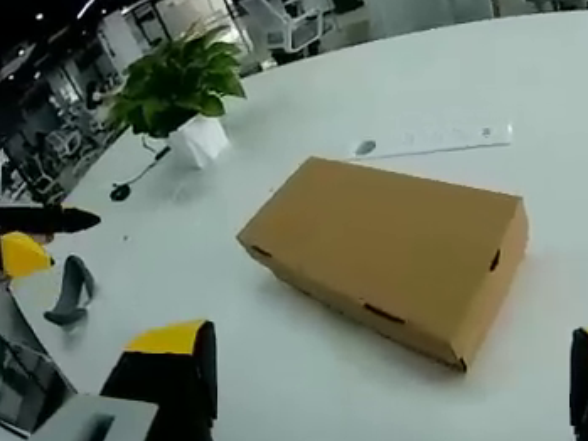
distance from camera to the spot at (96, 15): 486.3 centimeters
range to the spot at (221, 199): 68.5 centimeters
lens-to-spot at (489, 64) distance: 59.6 centimeters
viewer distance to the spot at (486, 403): 24.8 centimeters
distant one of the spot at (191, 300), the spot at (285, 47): the spot at (285, 47)
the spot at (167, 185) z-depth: 86.3 centimeters
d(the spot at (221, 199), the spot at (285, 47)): 209.3 centimeters
